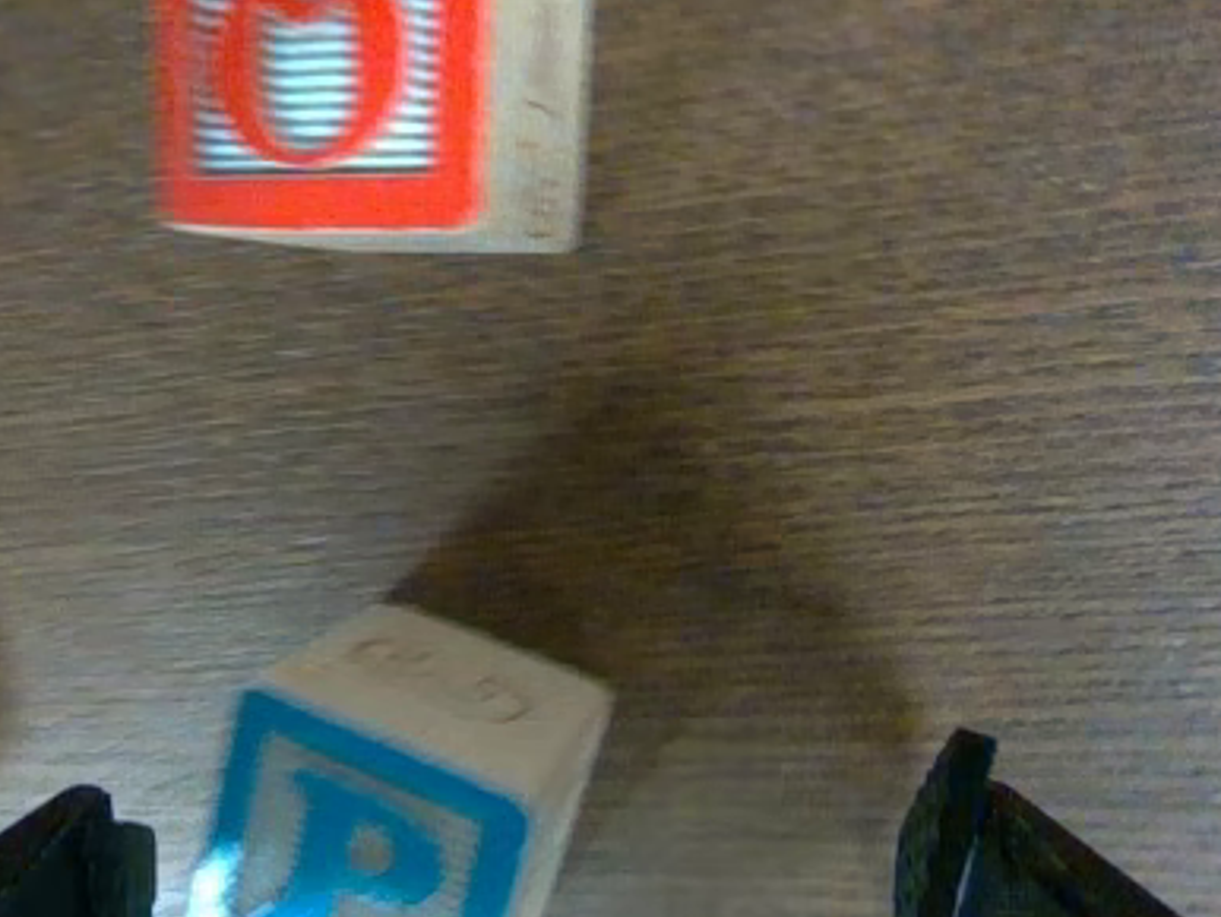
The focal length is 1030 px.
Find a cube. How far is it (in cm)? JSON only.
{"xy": [374, 33], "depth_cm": 8.2}
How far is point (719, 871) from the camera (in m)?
0.115
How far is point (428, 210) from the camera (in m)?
0.083
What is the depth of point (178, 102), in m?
0.089
